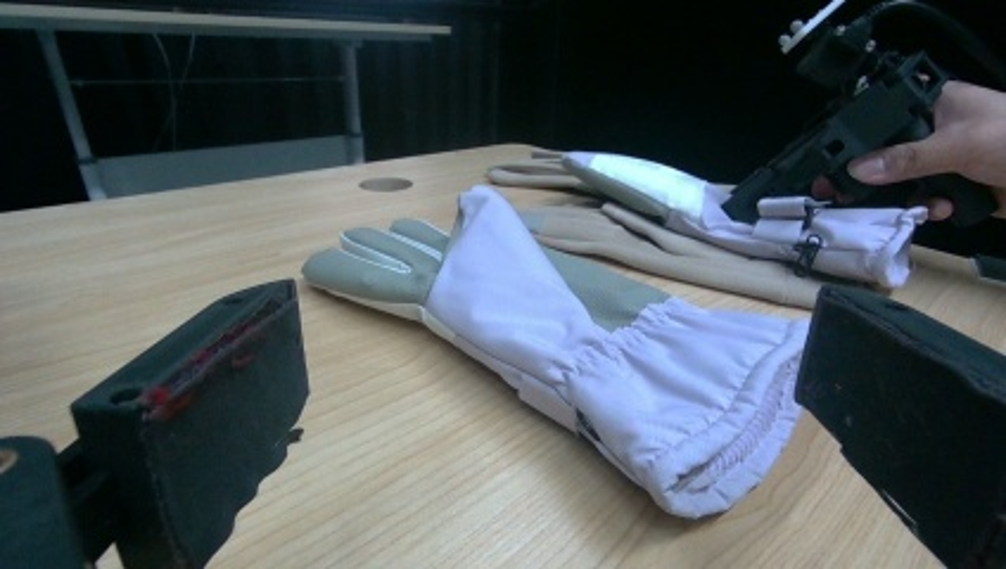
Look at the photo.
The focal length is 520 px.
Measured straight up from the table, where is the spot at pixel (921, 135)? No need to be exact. ~91 millimeters.
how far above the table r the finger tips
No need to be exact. ~78 millimeters.
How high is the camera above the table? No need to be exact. ~134 millimeters.
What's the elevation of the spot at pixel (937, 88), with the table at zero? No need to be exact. ~117 millimeters.
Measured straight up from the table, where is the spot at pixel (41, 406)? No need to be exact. ~0 millimeters.
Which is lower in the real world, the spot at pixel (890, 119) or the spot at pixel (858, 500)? The spot at pixel (858, 500).
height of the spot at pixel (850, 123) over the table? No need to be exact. ~96 millimeters.
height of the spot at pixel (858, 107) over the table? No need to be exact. ~105 millimeters.
